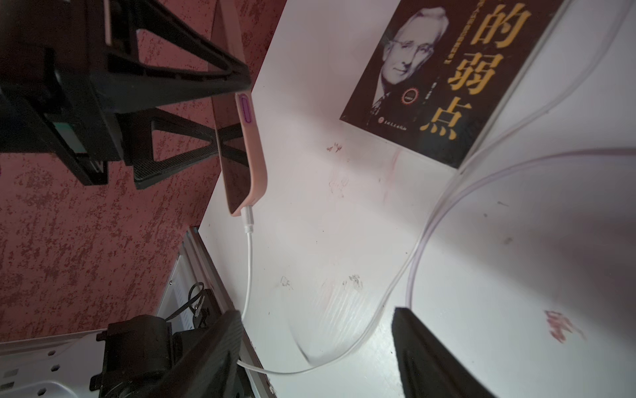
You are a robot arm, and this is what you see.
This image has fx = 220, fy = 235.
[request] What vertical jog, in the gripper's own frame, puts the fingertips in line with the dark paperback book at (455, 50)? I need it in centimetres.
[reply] You need 10.7 centimeters up.
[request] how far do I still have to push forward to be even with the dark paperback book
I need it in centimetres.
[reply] Roughly 16.4 centimeters.
